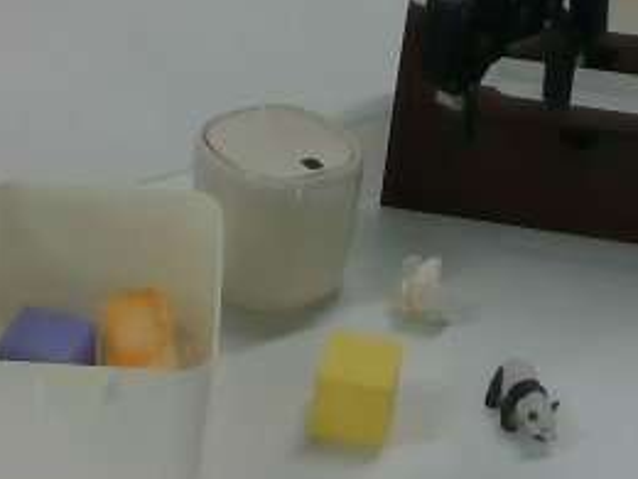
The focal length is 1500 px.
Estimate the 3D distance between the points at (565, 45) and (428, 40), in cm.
12.0
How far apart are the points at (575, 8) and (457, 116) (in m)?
0.12
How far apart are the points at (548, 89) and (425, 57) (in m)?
0.13
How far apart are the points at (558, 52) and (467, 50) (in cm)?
8.5
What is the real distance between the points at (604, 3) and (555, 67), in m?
0.06
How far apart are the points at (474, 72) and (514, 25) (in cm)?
3.9
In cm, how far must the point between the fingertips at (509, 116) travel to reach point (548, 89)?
4.5
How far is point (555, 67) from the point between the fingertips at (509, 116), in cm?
5.0
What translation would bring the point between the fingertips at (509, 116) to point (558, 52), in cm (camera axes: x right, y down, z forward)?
3.4, -4.4, 0.4
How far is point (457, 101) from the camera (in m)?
0.98
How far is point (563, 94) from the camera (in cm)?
104.0
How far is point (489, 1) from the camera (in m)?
0.95
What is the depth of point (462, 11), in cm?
93.3
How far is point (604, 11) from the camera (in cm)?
101.8
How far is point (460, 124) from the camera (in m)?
0.99
